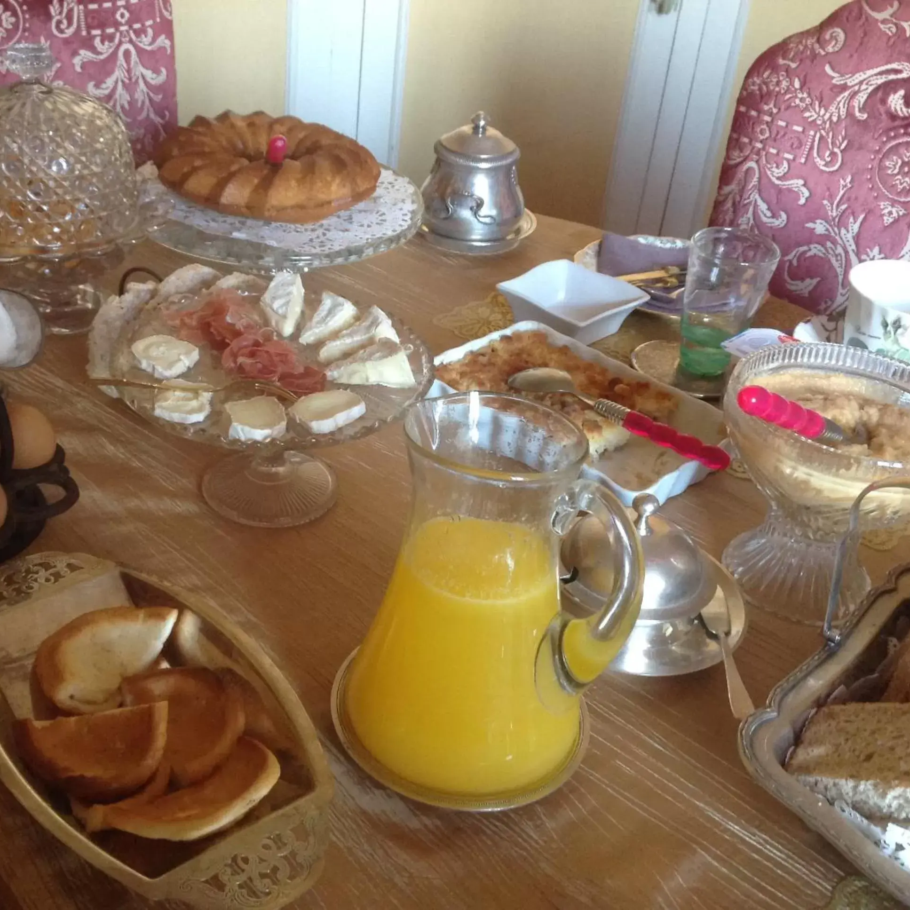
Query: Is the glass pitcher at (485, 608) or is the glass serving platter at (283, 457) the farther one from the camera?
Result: glass serving platter
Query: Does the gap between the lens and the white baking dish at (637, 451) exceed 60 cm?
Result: yes
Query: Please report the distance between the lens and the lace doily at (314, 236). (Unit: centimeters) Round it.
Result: 141
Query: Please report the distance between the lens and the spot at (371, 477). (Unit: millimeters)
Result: 1185
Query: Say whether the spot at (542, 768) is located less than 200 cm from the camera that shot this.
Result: yes
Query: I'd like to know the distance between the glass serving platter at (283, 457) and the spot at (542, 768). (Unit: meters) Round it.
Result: 0.38
